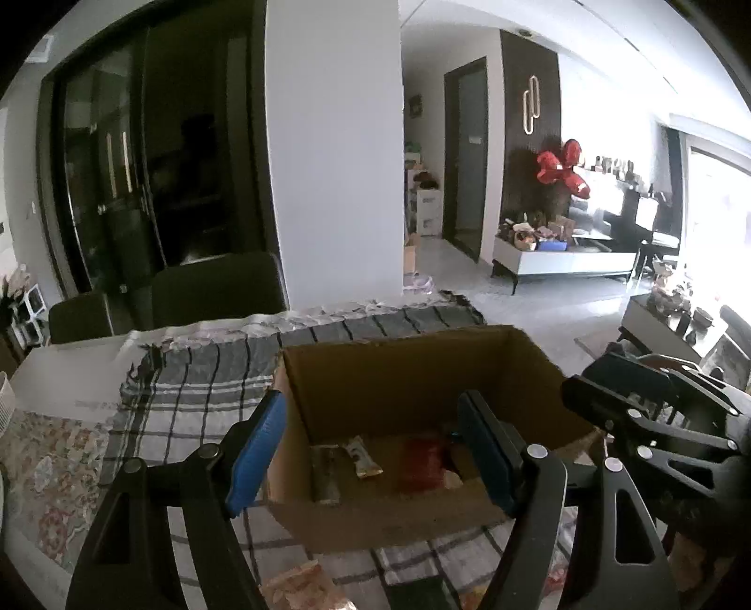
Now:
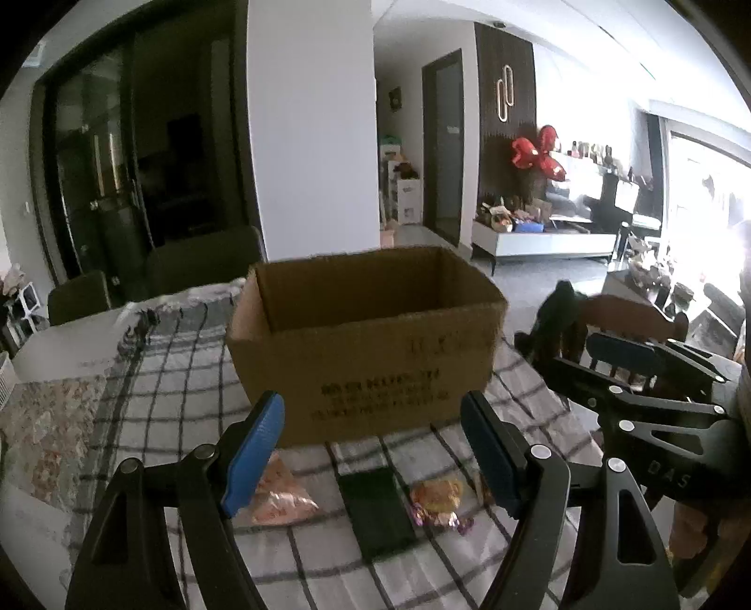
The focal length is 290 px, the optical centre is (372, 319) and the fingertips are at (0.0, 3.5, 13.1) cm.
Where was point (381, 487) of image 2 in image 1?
[430, 594]
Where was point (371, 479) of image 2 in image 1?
[420, 589]
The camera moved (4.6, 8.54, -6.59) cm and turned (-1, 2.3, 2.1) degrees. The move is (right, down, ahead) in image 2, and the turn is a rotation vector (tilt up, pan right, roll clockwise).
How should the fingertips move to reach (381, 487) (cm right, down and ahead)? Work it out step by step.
Match in image 1: (430, 594)
Lens distortion: too large to triangulate
Estimated depth ≈ 23.4 cm
Right of the camera ≈ 0.9 cm
Down from the camera ≈ 15.5 cm
Offset = (right, down, depth) - fingertips = (0.9, 15.5, 23.4) - (0.0, 3.5, 13.1) = (0.9, 12.0, 10.3) cm
Between the fingers? no
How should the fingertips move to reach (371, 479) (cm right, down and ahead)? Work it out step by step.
Match in image 1: (420, 589)
Lens distortion: too large to triangulate
Estimated depth ≈ 24.0 cm
Right of the camera ≈ -0.1 cm
Down from the camera ≈ 15.0 cm
Offset = (right, down, depth) - fingertips = (-0.1, 15.0, 24.0) - (0.0, 3.5, 13.1) = (-0.1, 11.5, 10.9) cm
Between the fingers? no
